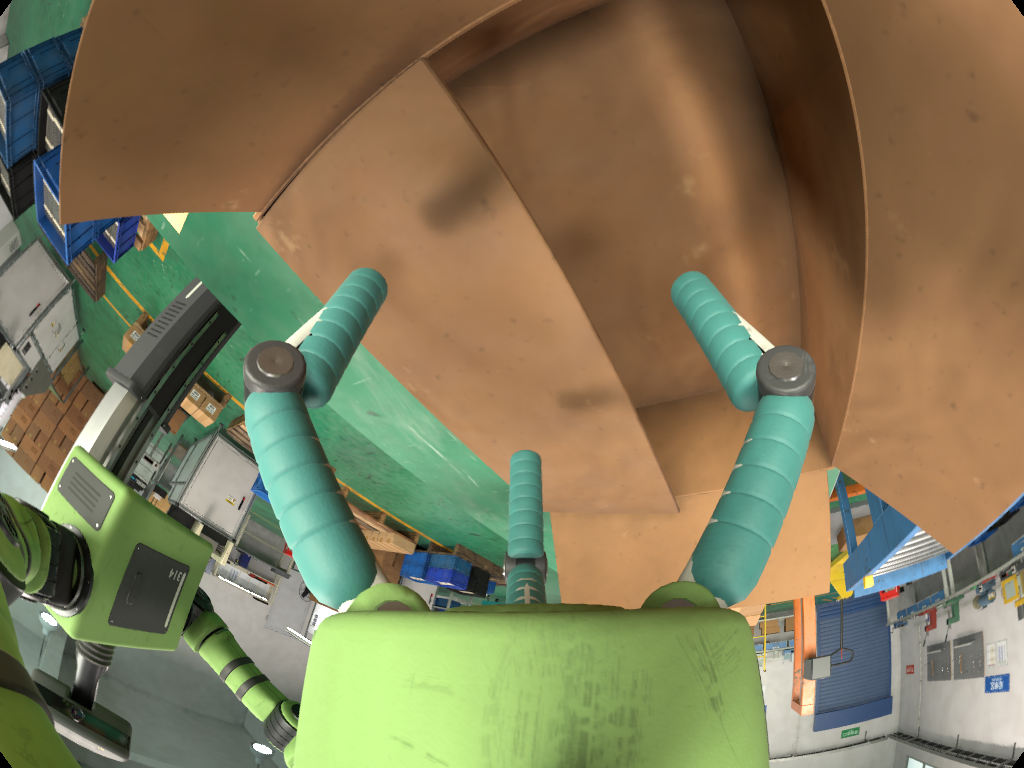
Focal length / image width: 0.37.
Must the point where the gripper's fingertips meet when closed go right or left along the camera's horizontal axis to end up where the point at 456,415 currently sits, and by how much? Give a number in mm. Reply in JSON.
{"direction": "left", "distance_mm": 38}

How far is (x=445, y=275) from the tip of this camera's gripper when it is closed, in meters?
0.045

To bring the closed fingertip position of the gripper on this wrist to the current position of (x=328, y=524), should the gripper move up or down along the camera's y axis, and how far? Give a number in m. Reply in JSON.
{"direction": "down", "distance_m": 0.033}

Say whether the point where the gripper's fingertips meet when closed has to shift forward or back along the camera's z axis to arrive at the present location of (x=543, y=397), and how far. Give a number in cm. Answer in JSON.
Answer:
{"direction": "forward", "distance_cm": 5.1}

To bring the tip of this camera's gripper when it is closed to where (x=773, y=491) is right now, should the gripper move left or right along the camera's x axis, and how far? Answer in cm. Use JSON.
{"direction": "right", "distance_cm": 4.0}

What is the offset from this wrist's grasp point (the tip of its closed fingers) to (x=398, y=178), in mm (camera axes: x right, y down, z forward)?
(-43, -58, -20)

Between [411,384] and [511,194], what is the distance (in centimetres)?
12.9

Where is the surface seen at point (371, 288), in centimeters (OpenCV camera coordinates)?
(-3.9, -2.7, 10.0)

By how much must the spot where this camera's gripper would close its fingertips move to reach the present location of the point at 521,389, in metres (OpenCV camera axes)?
(-0.001, 0.013, 0.051)

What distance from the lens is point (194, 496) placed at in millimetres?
2419

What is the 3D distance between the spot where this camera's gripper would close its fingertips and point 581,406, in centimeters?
5.9

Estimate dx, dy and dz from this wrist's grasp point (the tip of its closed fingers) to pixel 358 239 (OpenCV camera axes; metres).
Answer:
(-0.066, -0.047, 0.005)

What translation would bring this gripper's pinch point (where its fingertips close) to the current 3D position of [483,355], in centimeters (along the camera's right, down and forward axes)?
(-1.9, -0.3, 4.0)

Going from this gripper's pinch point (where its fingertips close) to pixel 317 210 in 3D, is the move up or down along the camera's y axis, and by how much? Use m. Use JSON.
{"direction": "up", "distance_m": 0.059}

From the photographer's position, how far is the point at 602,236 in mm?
218

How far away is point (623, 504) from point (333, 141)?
26.7 centimetres

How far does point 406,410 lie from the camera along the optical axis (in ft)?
1.388

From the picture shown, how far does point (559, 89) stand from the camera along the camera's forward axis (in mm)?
155

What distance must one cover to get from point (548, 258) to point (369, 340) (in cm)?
10.9

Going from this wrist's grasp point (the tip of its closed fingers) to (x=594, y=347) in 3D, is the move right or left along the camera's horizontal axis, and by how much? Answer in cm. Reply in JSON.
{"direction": "right", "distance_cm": 2.7}
